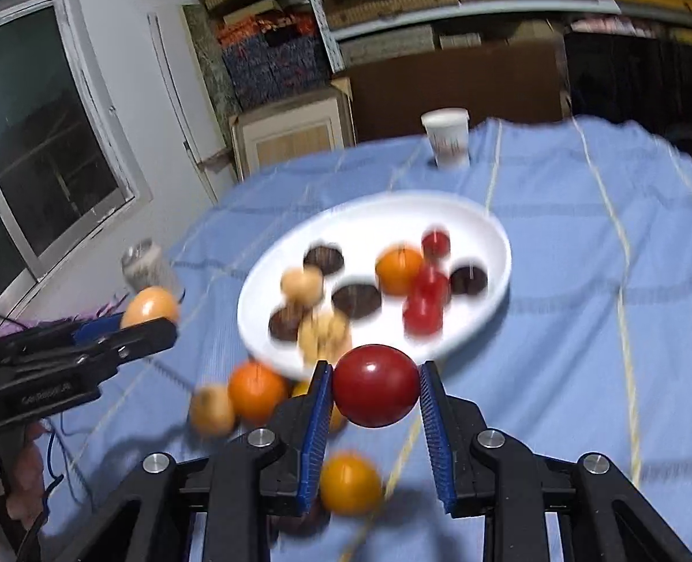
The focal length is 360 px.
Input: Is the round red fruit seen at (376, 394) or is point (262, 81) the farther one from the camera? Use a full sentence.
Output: Seen from the camera, of the round red fruit seen at (376, 394) and point (262, 81) the further one is point (262, 81).
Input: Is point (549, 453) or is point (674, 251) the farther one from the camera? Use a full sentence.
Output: Seen from the camera, of point (549, 453) and point (674, 251) the further one is point (674, 251).
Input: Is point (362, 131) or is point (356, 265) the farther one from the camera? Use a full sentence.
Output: Seen from the camera, of point (362, 131) and point (356, 265) the further one is point (362, 131).
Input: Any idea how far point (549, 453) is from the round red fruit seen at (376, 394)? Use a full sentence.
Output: The distance of point (549, 453) from the round red fruit seen at (376, 394) is about 5.6 inches.
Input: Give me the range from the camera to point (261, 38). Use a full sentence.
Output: Judging by eye, point (261, 38) is 54.5 inches from the camera.
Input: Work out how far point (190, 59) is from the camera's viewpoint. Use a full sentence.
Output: Point (190, 59) sits 53.2 inches from the camera.
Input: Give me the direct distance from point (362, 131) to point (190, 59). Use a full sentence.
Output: The distance separating point (362, 131) and point (190, 59) is roughly 36.9 inches.
